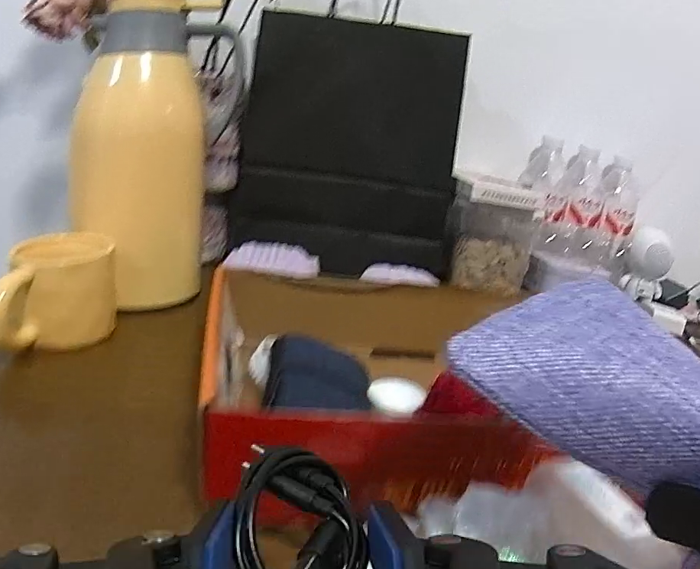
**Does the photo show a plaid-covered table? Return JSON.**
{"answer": false}

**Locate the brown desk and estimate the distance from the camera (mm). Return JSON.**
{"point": [35, 424], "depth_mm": 322}

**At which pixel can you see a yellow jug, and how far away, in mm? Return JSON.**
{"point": [138, 164], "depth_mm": 492}

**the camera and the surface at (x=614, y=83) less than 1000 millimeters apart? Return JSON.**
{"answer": true}

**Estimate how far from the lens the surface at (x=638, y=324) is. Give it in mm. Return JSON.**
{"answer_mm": 179}

